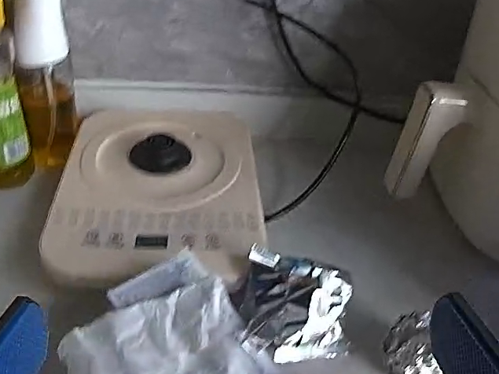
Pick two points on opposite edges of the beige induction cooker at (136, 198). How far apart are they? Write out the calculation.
Physical size ≈ 17.3 cm
Edges: (53, 198), (261, 198)
Apparent size = 261 - 53 = 208 px
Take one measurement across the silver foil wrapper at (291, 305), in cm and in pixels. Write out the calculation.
Physical size ≈ 7.1 cm
Edges: (278, 363), (302, 257)
Apparent size = √((302 - 278)² + (363 - 257)²) = 109 px
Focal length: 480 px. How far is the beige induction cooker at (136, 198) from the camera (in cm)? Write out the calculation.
Depth = focal length × physical size / apparent size = 480 × 17.3 / 208 = 39.9 cm
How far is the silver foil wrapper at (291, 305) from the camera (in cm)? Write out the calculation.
Depth = focal length × physical size / apparent size = 480 × 7.1 / 109 = 31.3 cm
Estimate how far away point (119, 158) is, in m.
0.428
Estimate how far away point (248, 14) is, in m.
0.462
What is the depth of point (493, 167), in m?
0.362
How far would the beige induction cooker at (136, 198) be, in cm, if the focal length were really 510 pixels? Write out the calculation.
Depth = focal length × physical size / apparent size = 510 × 17.3 / 208 = 42.4 cm
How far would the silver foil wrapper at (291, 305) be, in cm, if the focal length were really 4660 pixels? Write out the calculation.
Depth = focal length × physical size / apparent size = 4660 × 7.1 / 109 = 303.5 cm
